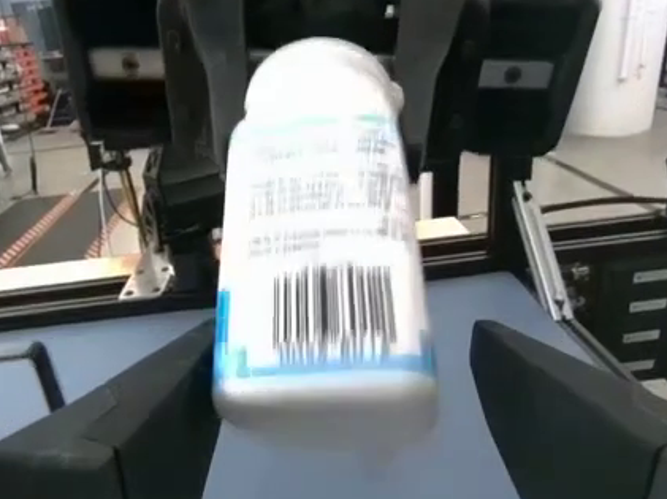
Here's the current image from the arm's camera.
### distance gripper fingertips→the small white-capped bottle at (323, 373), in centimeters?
3.1 cm away.

